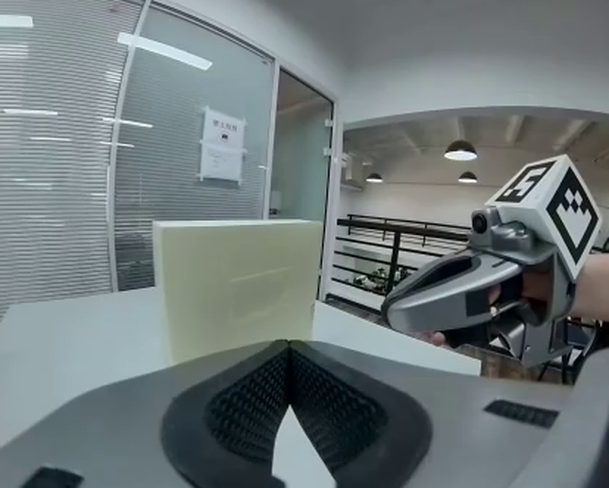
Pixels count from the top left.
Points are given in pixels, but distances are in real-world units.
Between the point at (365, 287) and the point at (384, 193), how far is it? about 288.3 cm
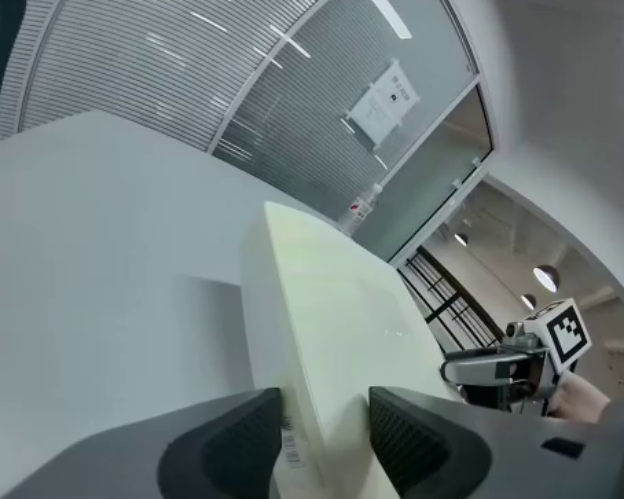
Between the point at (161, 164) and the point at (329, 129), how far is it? about 105.2 cm
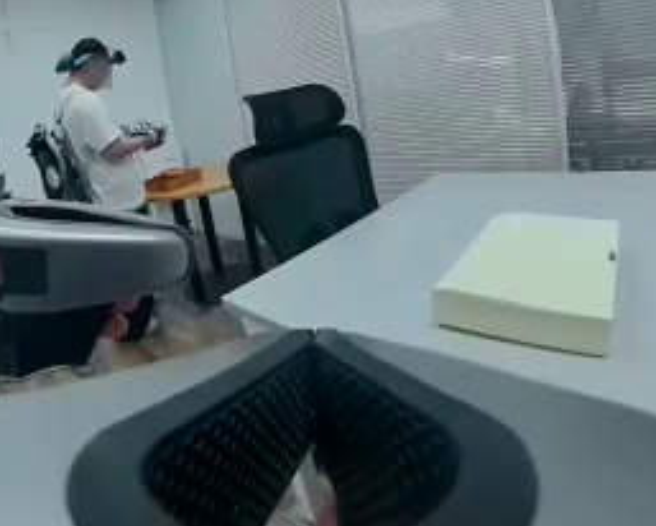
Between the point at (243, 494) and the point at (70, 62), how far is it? about 214.8 cm
